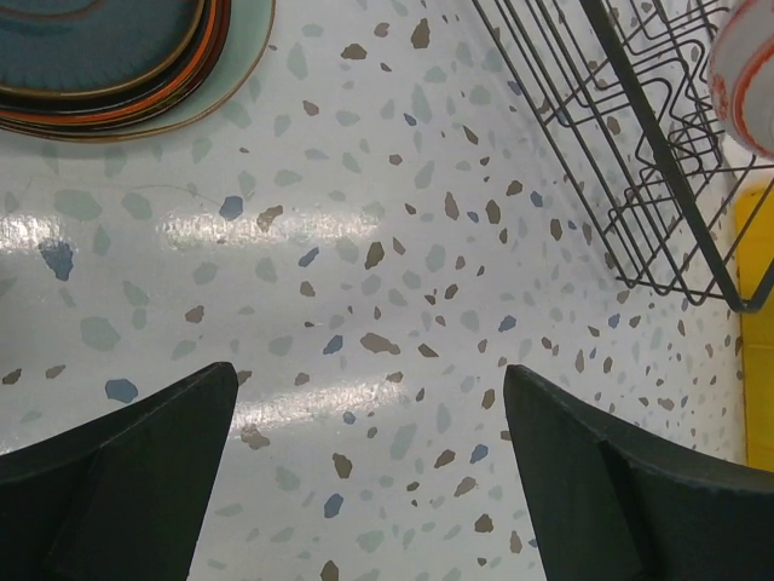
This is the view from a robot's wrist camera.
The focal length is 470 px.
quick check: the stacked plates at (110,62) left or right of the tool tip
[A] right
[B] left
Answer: B
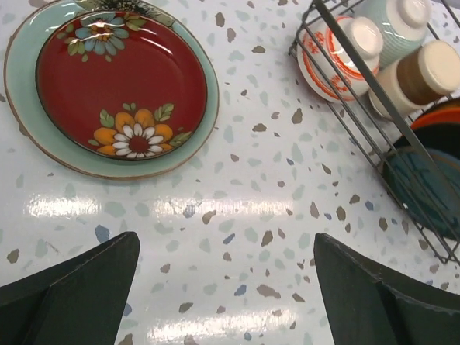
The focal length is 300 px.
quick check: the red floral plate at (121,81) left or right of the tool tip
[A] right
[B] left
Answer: B
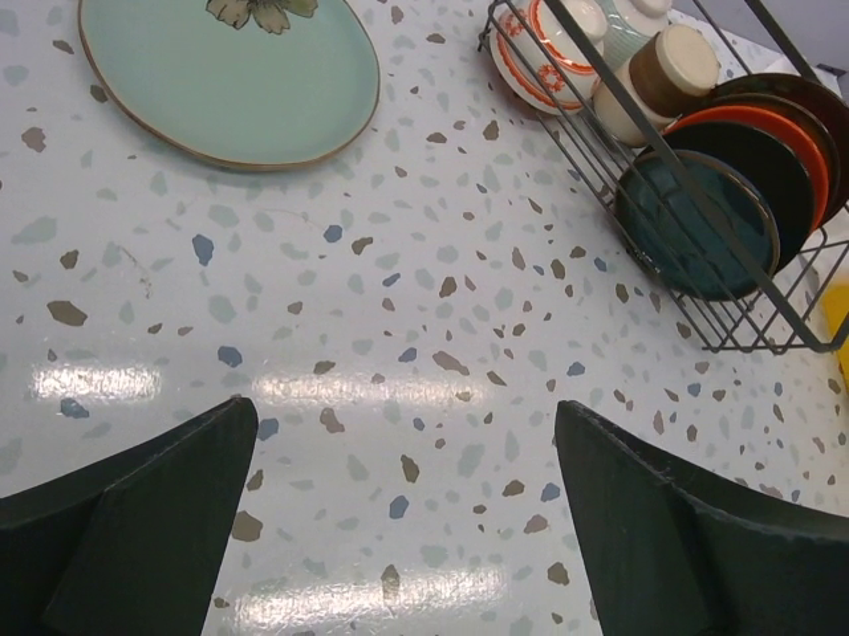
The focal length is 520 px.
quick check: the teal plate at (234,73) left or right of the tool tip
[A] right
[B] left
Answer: B
